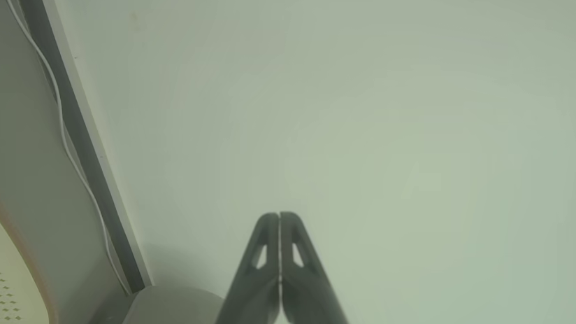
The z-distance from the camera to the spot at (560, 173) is 74 cm.
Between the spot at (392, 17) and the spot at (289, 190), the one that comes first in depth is the spot at (392, 17).
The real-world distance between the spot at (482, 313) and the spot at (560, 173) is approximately 43 cm.
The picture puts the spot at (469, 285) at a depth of 87 cm.
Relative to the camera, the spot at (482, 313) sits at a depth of 91 cm.
